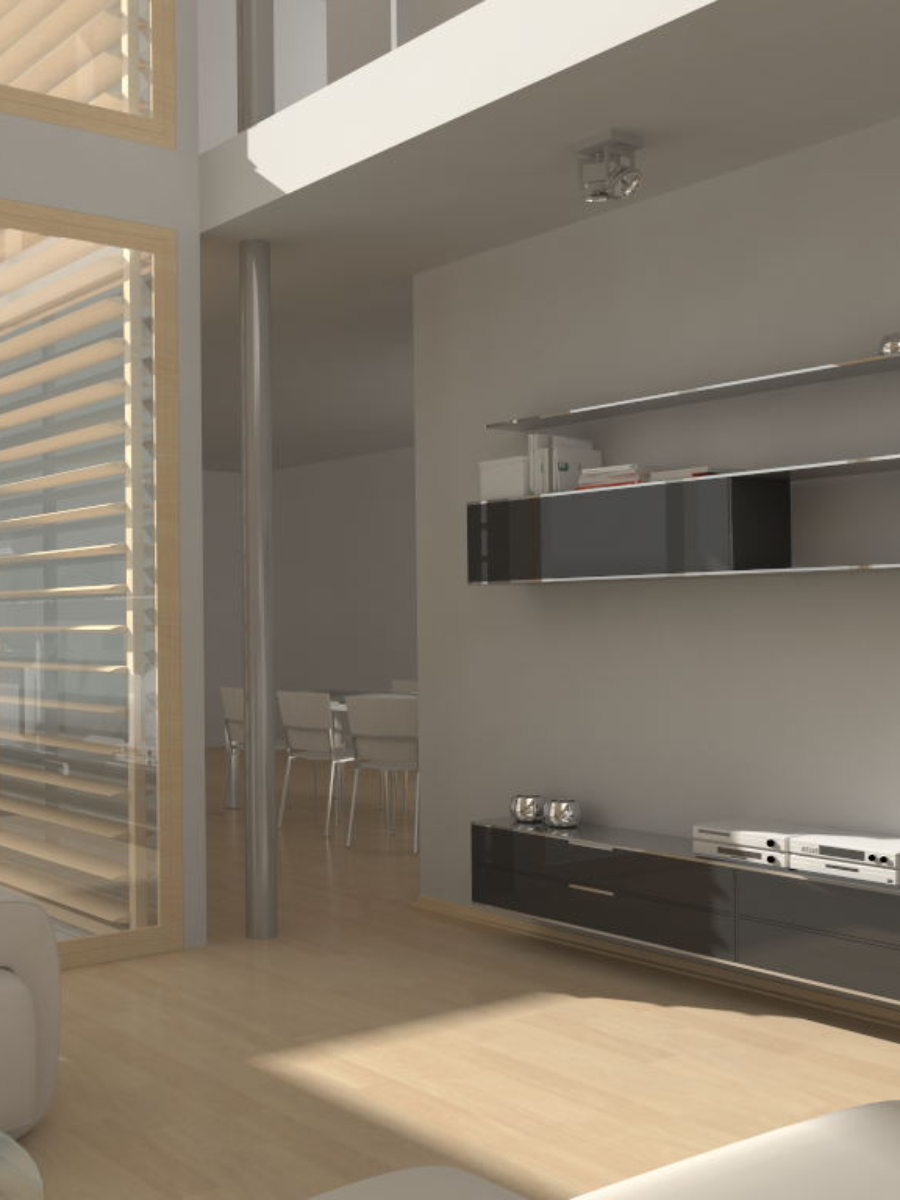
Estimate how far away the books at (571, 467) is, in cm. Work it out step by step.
Opposite edges: (571, 437), (571, 490)
Real size ≈ 19.2 cm
Size in the image = 490 − 437 = 53 px
Focal length ≈ 1390 px
Depth = focal length × real size / size in the image = 1390 × 19.2 / 53 = 503.5 cm
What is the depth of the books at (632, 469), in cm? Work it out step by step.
Opposite edges: (582, 471), (671, 466)
Real size ≈ 30.4 cm
Size in the image = √((671 − 582)² + (471 − 466)²) = 89 px
Depth = focal length × real size / size in the image = 1390 × 30.4 / 89 = 474.8 cm
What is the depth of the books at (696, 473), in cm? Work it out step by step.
Opposite edges: (649, 478), (732, 470)
Real size ≈ 27.2 cm
Size in the image = √((732 − 649)² + (478 − 470)²) = 83 px
Depth = focal length × real size / size in the image = 1390 × 27.2 / 83 = 455.5 cm
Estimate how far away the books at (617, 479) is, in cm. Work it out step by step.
Opposite edges: (578, 480), (649, 474)
Real size ≈ 24.2 cm
Size in the image = √((649 − 578)² + (480 − 474)²) = 71 px
Depth = focal length × real size / size in the image = 1390 × 24.2 / 71 = 473.8 cm
